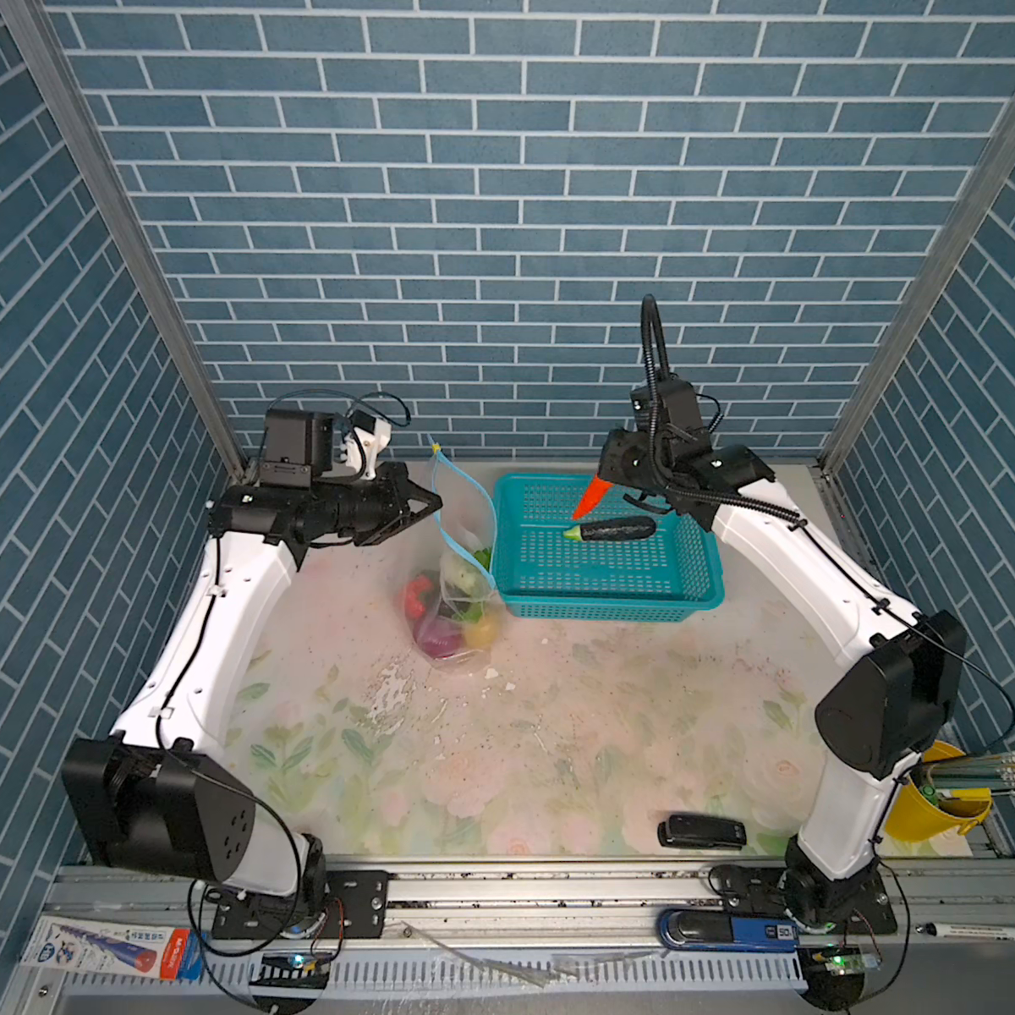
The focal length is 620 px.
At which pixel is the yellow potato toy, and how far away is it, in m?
(485, 629), 0.912 m
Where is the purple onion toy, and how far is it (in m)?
(439, 637), 0.918 m
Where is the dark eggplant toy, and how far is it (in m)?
(591, 533), 1.084 m
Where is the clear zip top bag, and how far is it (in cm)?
(461, 617), 83.8 cm
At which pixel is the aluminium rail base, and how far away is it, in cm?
(87, 908), 75.8 cm
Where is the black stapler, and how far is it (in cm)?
(683, 831), 77.3 cm
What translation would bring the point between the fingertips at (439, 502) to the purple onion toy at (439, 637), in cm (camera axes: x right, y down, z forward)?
-1.8, 19.5, 15.4
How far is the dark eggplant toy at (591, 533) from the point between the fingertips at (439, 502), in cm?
39.6
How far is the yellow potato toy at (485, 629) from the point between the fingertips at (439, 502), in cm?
24.0
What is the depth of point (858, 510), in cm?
119.2
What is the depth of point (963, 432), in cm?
91.3
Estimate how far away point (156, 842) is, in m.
0.436
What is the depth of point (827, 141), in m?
0.831
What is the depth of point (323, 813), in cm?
82.2
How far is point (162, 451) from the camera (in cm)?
101.8
